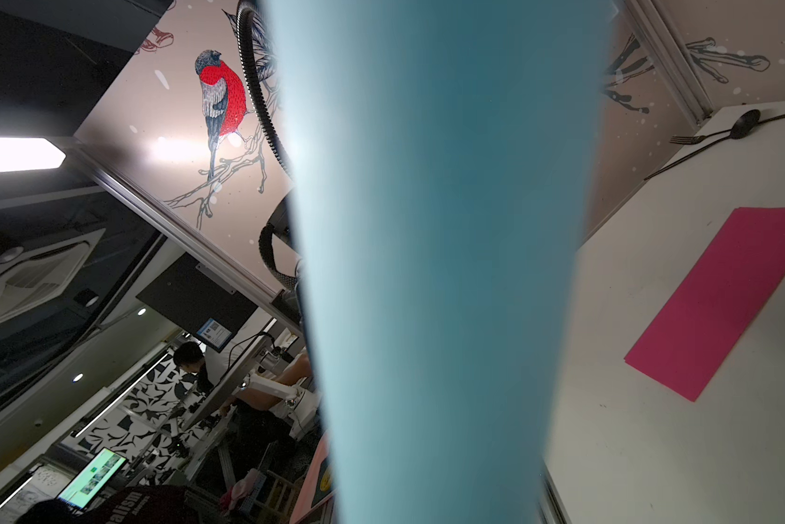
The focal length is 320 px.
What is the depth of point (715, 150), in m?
0.628
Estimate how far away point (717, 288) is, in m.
0.451
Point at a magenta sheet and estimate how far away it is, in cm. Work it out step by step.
Pixel: (681, 350)
Edge pixels: (658, 381), (782, 208)
Size in pixels = sqrt((782 - 658)^2 + (381 - 208)^2) = 213 px
Physical size: about 29.7 cm
Depth = focal length * physical size / size in pixels = 320 * 29.7 / 213 = 44.6 cm
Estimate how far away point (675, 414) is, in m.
0.389
